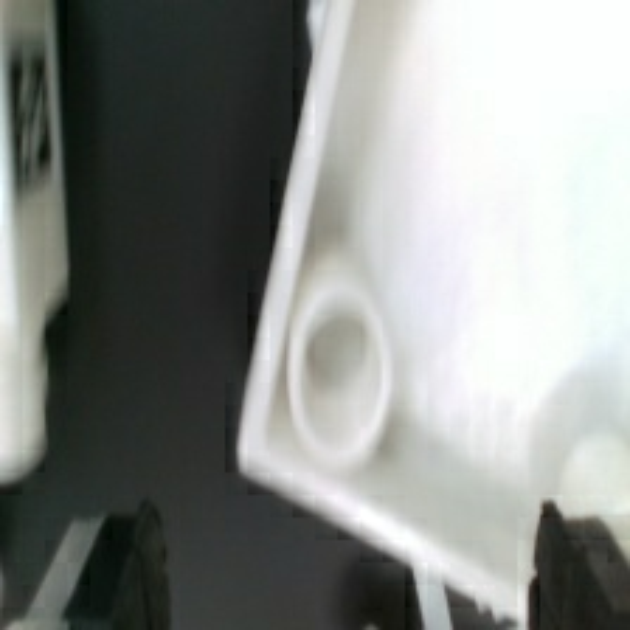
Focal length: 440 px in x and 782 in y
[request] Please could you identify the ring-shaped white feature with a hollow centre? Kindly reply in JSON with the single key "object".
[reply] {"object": "round socket"}
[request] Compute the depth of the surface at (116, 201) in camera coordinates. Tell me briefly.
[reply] Somewhere near 16.2 cm.
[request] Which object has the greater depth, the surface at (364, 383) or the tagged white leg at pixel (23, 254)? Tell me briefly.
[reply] The more distant is the surface at (364, 383).
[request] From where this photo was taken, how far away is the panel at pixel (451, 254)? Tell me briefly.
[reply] Its depth is about 16.8 cm.
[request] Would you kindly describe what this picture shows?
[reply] A blurry close-up shows a white panel with a raised rim and a round socket in its corner, lying on a dark surface beside another white part, with dark gripper fingers at the bottom edge.
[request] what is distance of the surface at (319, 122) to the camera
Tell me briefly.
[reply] That's 15.5 cm.
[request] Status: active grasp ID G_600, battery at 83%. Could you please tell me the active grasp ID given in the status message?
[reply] The active grasp ID is G_600.
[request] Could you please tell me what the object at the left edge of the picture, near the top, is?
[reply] It is a white piece, only partly in view, with a black-and-white patterned tag on it.
